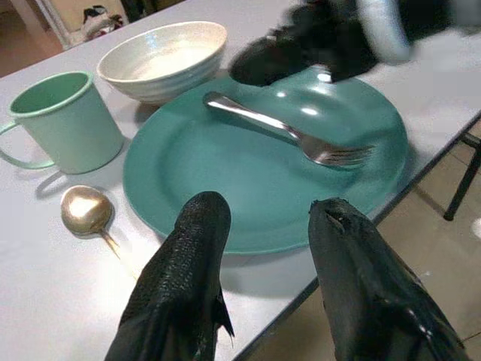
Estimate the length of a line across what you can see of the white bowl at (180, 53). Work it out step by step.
Real size ≈ 14.3 cm
Edges: (114, 87), (225, 31)
Size in pixels = √((225 − 114)² + (87 − 31)²) = 124 px
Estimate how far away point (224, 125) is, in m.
0.31
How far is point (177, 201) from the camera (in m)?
0.24
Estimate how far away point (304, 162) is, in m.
0.26
